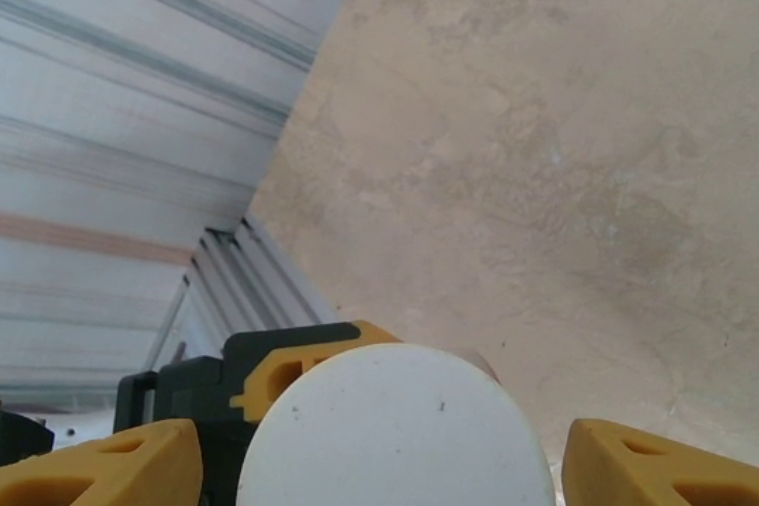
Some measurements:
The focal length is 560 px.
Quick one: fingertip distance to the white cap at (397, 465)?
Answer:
1.7 centimeters away.
